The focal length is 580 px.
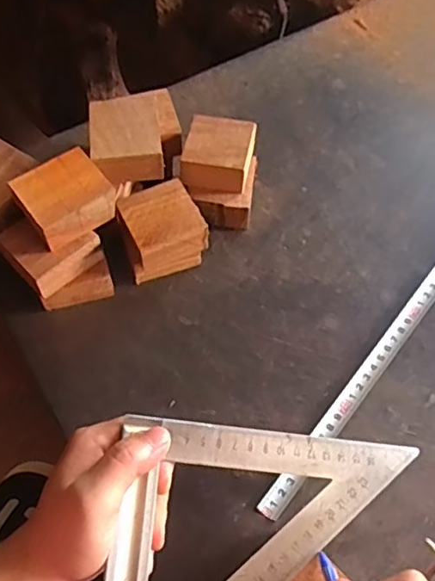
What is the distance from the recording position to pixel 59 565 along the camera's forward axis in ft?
1.004

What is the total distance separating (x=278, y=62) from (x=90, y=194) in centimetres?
30.5

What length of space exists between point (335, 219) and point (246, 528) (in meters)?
0.277

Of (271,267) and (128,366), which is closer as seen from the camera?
(128,366)

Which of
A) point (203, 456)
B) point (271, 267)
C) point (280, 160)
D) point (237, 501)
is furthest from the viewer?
point (280, 160)

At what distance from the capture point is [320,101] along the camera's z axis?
1.980 ft

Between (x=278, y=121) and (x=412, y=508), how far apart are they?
1.233 feet

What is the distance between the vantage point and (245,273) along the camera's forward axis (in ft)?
1.608

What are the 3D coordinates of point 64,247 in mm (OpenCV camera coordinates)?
(-115, -32, 429)

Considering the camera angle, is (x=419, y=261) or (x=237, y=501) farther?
(x=419, y=261)

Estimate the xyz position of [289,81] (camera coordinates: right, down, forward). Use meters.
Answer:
(0.071, -0.211, 0.618)

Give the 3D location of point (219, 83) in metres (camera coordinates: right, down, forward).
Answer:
(0.001, -0.208, 0.610)

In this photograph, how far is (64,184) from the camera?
1.410 feet

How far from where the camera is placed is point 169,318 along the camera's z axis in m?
0.460

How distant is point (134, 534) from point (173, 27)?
737 millimetres

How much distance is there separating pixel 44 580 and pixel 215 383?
0.606 ft

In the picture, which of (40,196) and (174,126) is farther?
(174,126)

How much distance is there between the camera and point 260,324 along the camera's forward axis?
0.463 m

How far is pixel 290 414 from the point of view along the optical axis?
42.2 centimetres

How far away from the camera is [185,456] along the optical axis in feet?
1.133

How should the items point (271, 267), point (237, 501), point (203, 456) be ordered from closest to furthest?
point (203, 456) → point (237, 501) → point (271, 267)

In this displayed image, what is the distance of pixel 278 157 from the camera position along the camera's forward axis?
22.01 inches

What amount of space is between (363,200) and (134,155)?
0.697 feet
